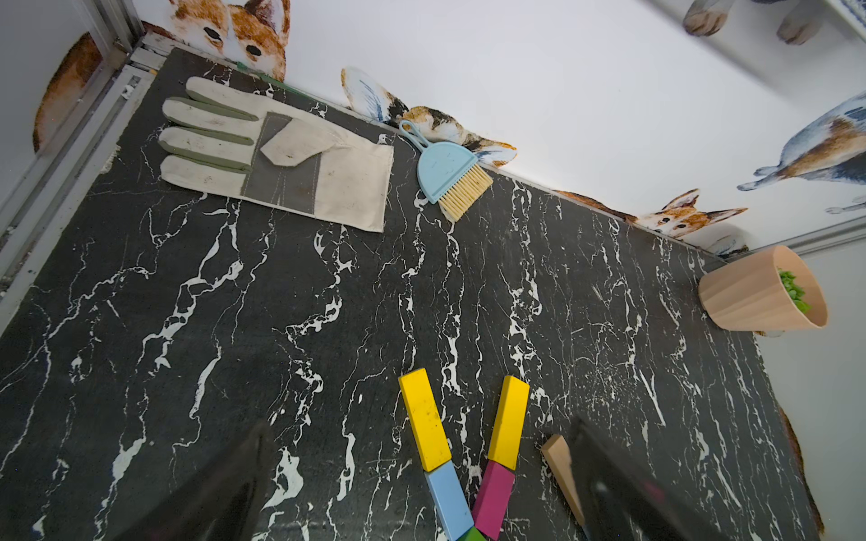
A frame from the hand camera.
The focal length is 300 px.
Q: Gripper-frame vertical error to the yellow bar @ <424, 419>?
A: In the gripper's own frame, the vertical correction needed to align with the yellow bar @ <424, 419> is 0.191 m down.
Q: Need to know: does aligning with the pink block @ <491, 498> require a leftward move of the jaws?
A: nope
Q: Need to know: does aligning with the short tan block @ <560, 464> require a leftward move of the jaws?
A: nope
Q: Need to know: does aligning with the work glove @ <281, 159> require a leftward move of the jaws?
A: yep
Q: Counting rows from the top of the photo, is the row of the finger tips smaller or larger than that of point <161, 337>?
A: The row number is larger for the finger tips.
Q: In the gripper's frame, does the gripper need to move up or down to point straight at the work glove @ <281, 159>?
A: For pointing at the work glove @ <281, 159>, the required vertical shift in the gripper's frame is up.
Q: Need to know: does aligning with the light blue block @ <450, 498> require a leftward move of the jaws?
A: nope
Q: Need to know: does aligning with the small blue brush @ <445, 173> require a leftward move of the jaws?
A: nope
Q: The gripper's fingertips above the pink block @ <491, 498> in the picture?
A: Yep.
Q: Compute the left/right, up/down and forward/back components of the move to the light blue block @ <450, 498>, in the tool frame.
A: It's 0.027 m right, 0.242 m down and 0.107 m forward in the gripper's frame.
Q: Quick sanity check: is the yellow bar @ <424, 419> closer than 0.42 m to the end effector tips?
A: yep
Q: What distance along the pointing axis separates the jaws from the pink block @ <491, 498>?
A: The pink block @ <491, 498> is 0.115 m ahead.
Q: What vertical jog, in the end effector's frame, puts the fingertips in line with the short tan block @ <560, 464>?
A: Approximately 0.269 m down.
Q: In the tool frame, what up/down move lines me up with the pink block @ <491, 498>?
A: In the tool frame, the vertical correction needed to align with the pink block @ <491, 498> is 0.258 m down.
